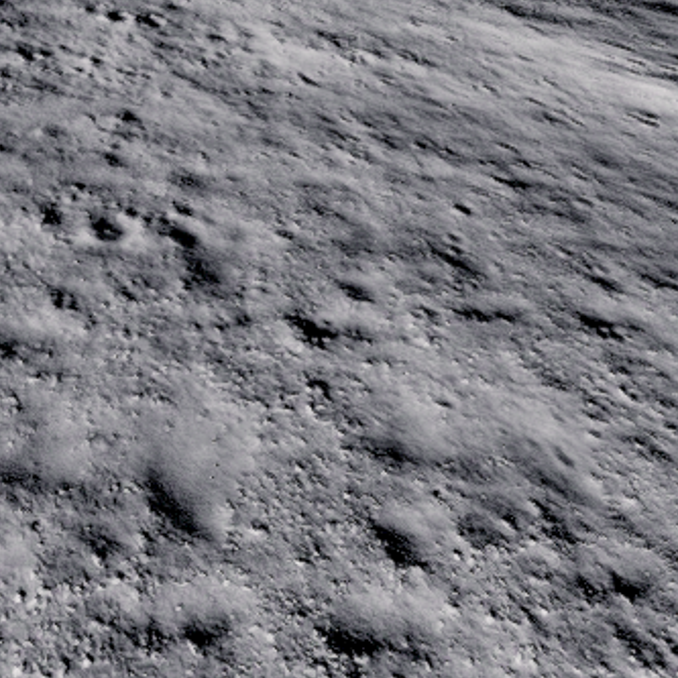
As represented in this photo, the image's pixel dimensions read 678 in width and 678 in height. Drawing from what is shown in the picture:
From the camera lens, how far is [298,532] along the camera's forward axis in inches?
273

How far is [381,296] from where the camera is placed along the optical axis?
385 inches

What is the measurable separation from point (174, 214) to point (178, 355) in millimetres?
3440

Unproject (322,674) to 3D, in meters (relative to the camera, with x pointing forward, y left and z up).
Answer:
(5.97, 0.12, -2.86)

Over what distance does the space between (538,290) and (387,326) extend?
2632 mm

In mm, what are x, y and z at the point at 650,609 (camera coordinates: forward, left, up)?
(6440, -3044, -2599)

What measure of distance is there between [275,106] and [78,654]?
11.8 meters

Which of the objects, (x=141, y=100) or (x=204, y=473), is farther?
(x=141, y=100)

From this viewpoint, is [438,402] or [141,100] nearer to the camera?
[438,402]

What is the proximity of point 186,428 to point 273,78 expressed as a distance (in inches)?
436

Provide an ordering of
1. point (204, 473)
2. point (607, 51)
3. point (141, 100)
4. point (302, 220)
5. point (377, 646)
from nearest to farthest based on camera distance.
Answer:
point (377, 646)
point (204, 473)
point (302, 220)
point (141, 100)
point (607, 51)

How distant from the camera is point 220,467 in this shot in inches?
295

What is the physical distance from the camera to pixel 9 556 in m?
6.68

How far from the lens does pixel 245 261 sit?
33.7ft

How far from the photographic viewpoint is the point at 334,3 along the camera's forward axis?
69.5ft

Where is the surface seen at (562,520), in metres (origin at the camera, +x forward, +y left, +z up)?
(7.12, -2.44, -1.92)

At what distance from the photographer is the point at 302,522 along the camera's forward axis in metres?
7.02

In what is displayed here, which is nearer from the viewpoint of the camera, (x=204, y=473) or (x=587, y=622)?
(x=587, y=622)

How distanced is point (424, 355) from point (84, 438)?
4.29 metres

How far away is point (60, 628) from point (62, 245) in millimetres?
6070

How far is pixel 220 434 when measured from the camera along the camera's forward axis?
7.81 metres

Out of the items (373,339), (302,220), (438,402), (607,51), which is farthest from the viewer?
(607,51)

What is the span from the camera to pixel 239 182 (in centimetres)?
1206
